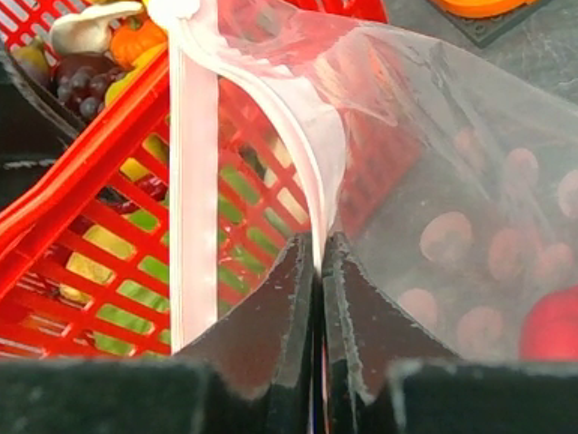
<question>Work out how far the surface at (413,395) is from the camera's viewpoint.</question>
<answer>0.033 meters.</answer>
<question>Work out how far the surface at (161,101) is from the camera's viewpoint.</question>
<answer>0.261 meters.</answer>
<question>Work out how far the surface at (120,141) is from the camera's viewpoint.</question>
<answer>0.259 meters.</answer>
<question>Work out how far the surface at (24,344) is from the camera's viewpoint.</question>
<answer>0.295 meters.</answer>
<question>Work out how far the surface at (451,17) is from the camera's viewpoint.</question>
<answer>0.523 meters.</answer>
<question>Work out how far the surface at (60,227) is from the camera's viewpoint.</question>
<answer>0.265 meters.</answer>
